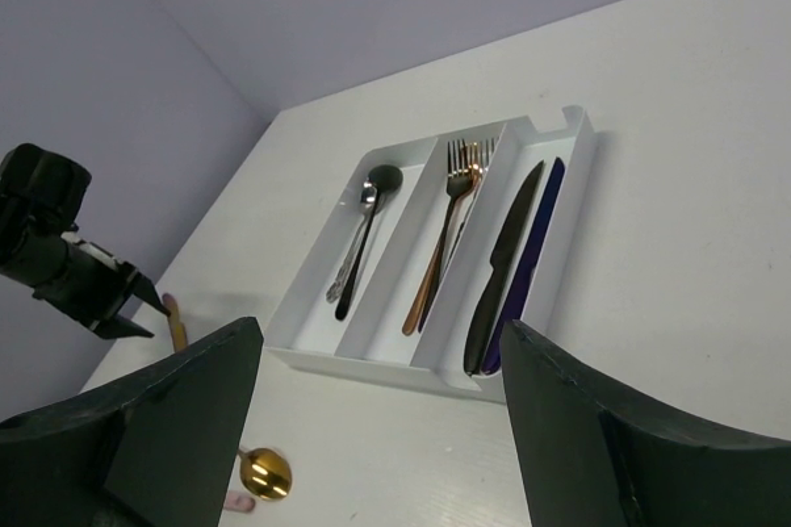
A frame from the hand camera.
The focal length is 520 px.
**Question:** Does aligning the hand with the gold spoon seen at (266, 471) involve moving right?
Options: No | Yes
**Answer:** No

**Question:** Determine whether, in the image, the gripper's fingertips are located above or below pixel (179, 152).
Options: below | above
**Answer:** below

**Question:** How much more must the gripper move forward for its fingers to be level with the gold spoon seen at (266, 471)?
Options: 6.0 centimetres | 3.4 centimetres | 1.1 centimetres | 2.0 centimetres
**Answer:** 6.0 centimetres

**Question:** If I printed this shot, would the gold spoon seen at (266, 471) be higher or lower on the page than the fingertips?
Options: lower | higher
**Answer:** lower

